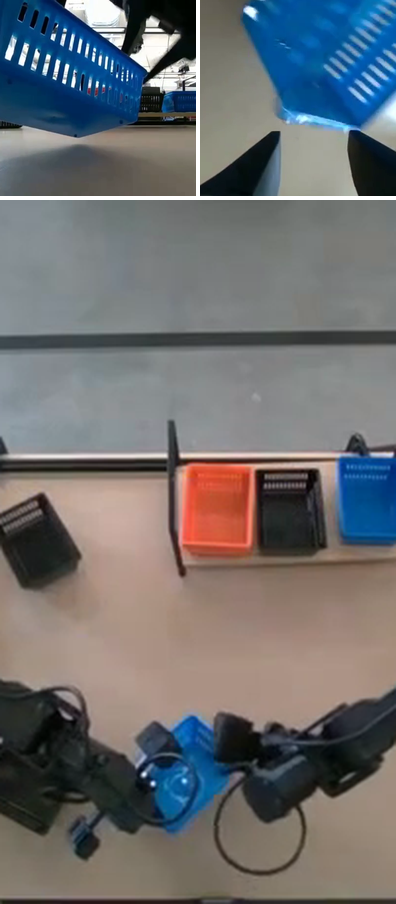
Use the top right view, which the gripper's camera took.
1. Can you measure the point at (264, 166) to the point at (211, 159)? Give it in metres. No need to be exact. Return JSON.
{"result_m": 0.11}
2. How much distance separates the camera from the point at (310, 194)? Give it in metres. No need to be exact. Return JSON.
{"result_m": 0.26}
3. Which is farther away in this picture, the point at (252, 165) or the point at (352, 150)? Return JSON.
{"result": "point at (352, 150)"}
